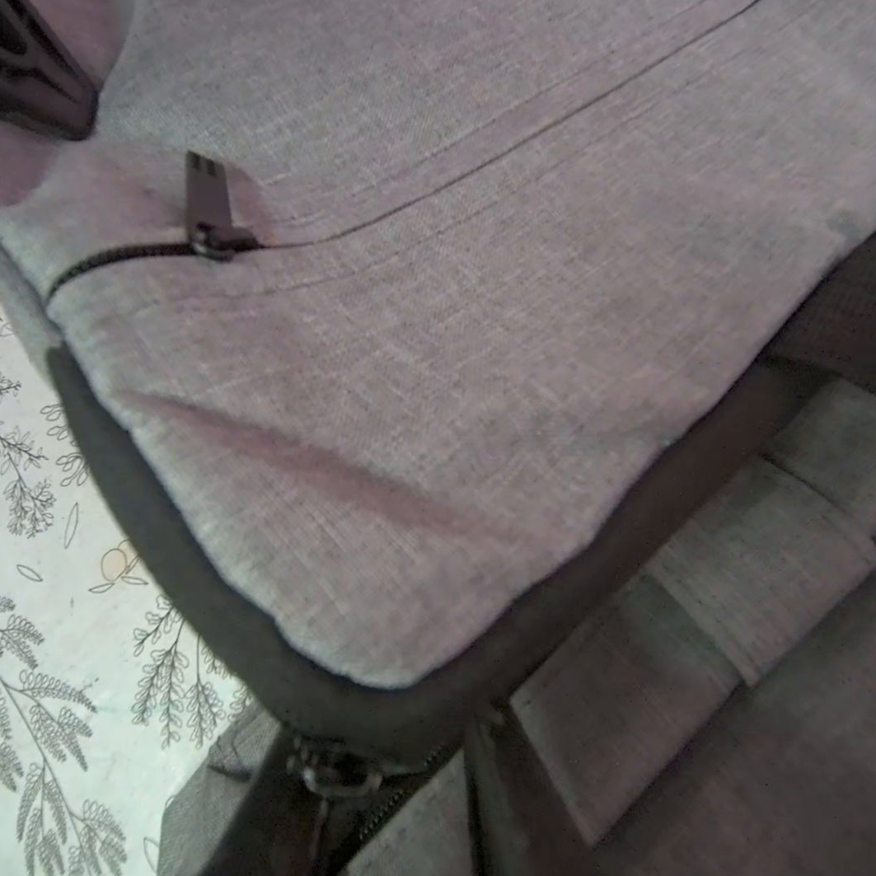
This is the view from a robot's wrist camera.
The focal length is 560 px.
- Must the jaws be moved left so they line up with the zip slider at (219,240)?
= yes
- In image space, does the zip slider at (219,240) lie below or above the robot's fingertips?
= above
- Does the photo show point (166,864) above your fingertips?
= no
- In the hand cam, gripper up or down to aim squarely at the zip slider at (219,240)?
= up
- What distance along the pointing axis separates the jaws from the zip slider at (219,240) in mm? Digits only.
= 38
